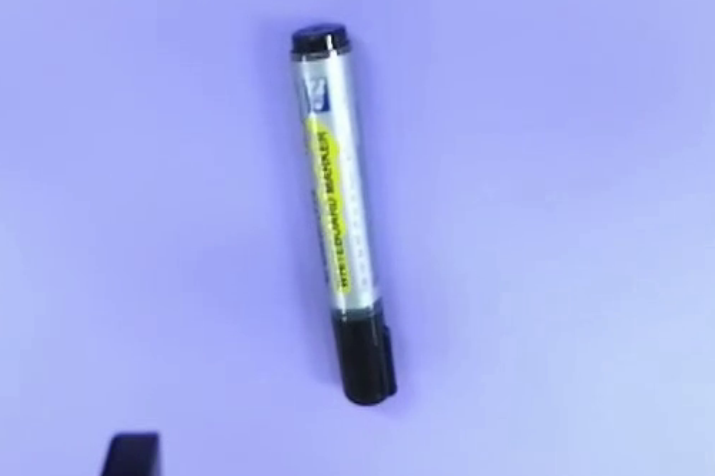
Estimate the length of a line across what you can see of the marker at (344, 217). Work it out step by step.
Physical span ≈ 12.9 cm
Edge pixels: (317, 26), (372, 405)
Span in the image = √((372 − 317)² + (405 − 26)²) = 383 px
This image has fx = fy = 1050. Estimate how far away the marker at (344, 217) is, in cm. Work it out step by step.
Depth = focal length × physical span ÷ span in the image = 1050 × 12.9 ÷ 383 = 35.4 cm
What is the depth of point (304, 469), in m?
0.401
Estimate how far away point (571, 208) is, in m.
0.339
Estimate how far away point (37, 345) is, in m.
0.391
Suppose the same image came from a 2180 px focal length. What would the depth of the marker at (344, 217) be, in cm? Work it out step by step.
Depth = focal length × physical span ÷ span in the image = 2180 × 12.9 ÷ 383 = 73.4 cm
